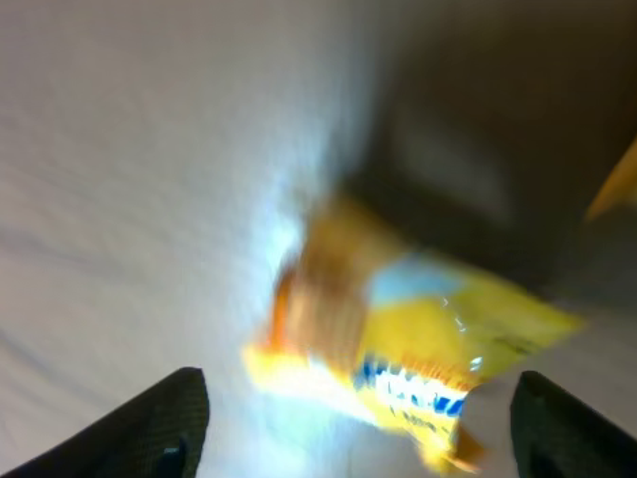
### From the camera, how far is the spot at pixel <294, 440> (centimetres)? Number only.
15.9

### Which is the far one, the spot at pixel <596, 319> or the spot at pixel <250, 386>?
spot at pixel <250, 386>

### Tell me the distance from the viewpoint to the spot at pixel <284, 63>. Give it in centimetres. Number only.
11.0

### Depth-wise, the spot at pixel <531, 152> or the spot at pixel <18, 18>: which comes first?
spot at pixel <531, 152>

